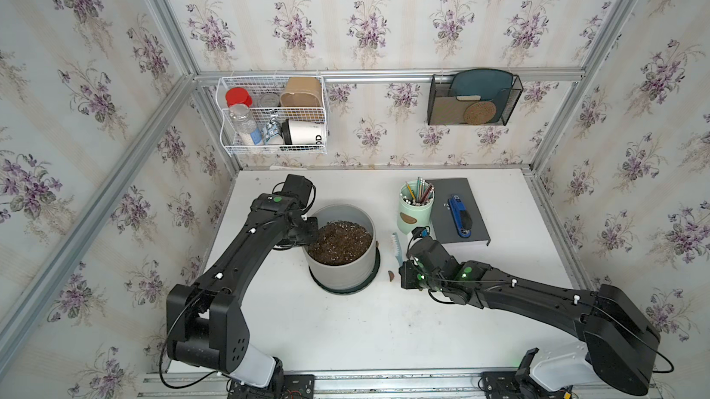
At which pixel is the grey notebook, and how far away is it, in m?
(457, 218), 1.010 m
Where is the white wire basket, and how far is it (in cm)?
(258, 118), 95.8 cm
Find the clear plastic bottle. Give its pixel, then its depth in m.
(243, 121), 0.872 m
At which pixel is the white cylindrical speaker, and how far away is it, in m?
(293, 132), 0.932 m
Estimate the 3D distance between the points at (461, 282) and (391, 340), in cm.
33.4
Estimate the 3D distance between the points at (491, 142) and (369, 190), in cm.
50.3
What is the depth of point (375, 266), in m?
0.925
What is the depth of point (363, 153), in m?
1.224
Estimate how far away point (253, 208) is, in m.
0.582
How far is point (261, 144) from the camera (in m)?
0.959
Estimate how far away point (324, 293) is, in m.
0.894
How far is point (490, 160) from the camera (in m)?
1.265
